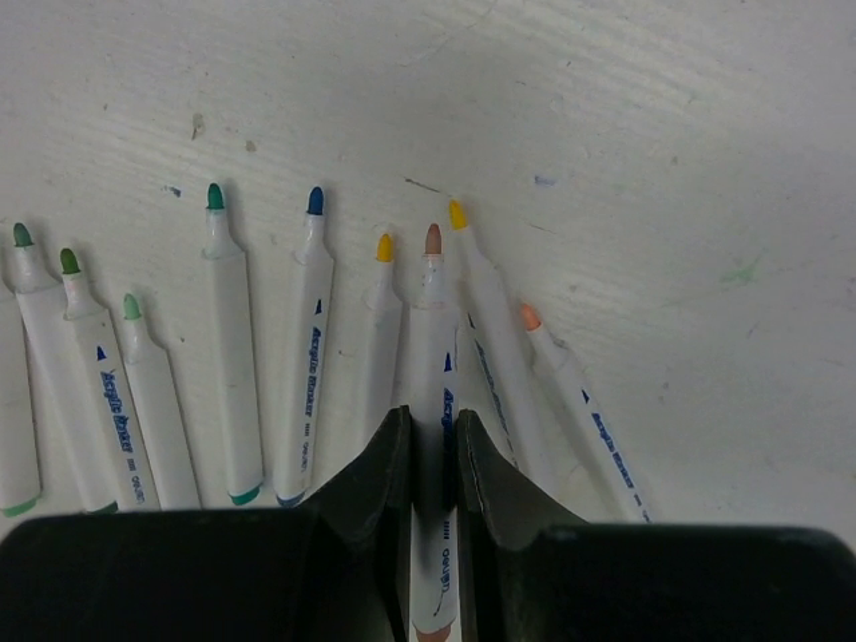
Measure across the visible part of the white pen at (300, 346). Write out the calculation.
Actual size ≈ 1.2 cm
Edge pixels: (286, 345), (324, 349)
Size in pixels = √((324 - 286)² + (349 - 345)²) = 38 px
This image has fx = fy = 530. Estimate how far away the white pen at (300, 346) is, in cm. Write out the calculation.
Distance from the camera = focal length × actual size / size in pixels = 530 × 1.2 / 38 = 16.7 cm
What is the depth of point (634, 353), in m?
0.160
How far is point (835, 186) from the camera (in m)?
0.135
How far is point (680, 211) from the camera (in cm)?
14.1
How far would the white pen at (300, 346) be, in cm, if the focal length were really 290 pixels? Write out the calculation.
Distance from the camera = focal length × actual size / size in pixels = 290 × 1.2 / 38 = 9.2 cm
